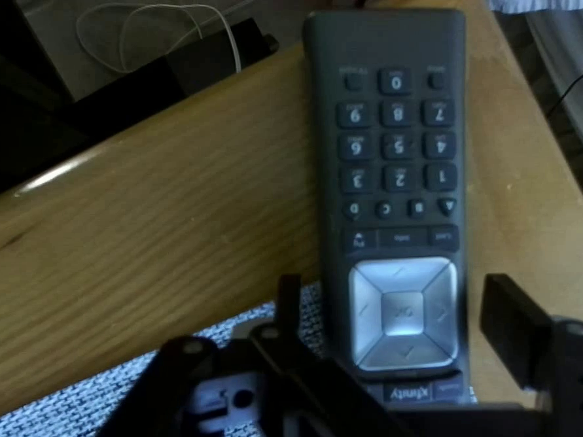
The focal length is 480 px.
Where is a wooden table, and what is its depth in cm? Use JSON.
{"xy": [147, 243], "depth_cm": 16.5}
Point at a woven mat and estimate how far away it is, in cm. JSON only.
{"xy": [50, 428], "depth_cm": 16.2}
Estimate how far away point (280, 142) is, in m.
0.169
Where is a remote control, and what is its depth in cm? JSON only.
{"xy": [399, 219], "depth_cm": 14.7}
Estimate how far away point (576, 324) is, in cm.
12.5
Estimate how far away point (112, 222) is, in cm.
16.3
